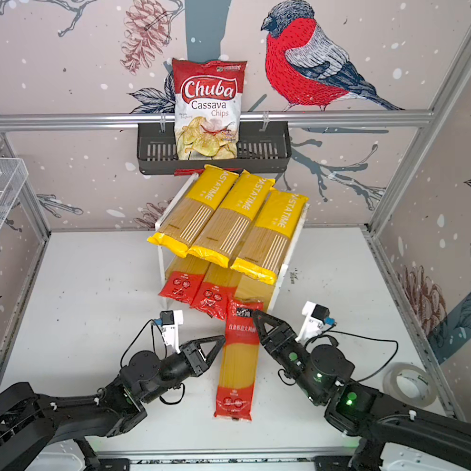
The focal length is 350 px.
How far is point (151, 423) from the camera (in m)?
0.82
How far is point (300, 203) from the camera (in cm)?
79.2
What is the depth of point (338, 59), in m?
0.87
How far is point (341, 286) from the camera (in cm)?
108.5
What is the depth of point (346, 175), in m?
1.12
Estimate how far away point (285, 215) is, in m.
0.77
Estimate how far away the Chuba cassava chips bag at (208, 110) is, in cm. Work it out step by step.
Endpoints: (207, 161), (209, 60)
Real size ≈ 24.4 cm
Size in pixels = √((209 − 207)² + (161 − 60)²) = 101 px
Depth = focal length × real size / size in pixels = 350 × 24.4 / 101 = 84.6 cm
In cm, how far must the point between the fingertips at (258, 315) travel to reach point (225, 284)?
13.5
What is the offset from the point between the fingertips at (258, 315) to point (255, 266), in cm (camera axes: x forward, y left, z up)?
-8.6, 2.2, 10.9
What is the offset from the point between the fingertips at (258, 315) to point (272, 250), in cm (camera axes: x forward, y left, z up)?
-5.9, -1.8, 14.1
